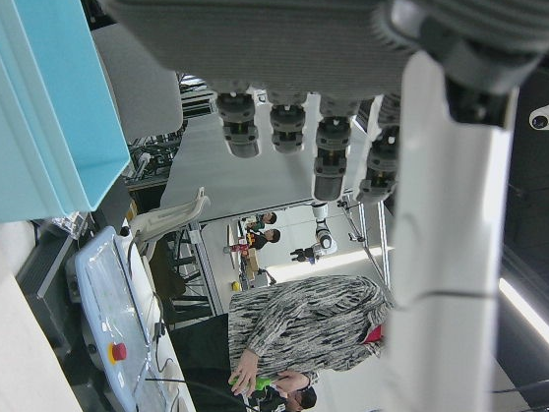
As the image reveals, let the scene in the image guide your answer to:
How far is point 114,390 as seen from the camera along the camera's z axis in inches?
30.41

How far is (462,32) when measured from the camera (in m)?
0.065

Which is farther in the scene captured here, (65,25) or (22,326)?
(65,25)

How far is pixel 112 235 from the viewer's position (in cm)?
91.3

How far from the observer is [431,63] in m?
0.075

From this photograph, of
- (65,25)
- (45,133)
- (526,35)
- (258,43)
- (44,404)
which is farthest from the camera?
(65,25)

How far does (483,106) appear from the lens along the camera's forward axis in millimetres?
73

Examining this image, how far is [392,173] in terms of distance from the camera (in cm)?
20.2

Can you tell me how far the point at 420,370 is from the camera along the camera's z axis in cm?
9.0

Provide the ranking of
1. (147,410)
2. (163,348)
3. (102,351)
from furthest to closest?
(163,348) > (147,410) > (102,351)

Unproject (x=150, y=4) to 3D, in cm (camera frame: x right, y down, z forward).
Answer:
(-2.2, -3.5, 8.0)

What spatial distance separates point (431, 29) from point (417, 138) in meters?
0.018

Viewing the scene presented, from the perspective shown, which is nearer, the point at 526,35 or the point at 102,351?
the point at 526,35

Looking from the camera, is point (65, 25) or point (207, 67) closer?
point (207, 67)

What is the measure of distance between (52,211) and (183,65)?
1.690 feet

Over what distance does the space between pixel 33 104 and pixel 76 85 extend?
0.807ft

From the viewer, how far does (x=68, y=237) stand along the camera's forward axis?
80.1 cm

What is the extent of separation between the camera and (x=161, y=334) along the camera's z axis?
139.6 centimetres

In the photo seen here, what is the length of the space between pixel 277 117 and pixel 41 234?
0.749 metres

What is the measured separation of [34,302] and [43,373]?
0.375 ft

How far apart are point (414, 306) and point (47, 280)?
713 millimetres

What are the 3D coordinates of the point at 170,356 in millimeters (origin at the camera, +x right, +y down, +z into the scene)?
(-334, 485, 1474)

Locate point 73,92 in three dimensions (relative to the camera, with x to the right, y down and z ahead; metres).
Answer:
(-0.315, -0.177, 0.720)
